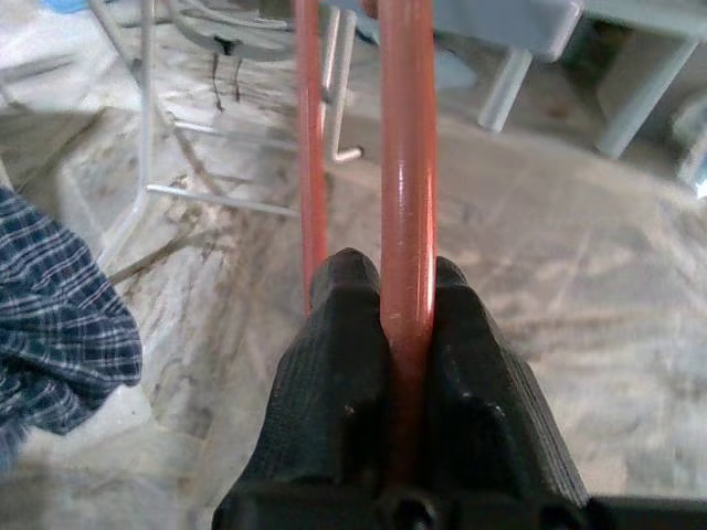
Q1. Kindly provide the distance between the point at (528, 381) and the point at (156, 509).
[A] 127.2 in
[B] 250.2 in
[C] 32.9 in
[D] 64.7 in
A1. C

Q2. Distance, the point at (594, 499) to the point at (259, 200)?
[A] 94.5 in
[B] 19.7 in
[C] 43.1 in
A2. C

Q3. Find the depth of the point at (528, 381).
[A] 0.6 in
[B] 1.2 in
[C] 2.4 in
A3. C

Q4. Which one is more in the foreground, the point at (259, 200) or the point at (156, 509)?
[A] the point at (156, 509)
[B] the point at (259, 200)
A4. A

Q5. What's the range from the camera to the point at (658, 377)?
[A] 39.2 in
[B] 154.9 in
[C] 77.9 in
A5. A

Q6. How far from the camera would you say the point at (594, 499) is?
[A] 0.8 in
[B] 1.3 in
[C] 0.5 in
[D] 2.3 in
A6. D

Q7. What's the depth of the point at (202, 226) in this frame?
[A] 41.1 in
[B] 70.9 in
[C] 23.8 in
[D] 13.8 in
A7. A

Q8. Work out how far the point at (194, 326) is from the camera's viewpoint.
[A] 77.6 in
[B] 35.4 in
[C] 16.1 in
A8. B

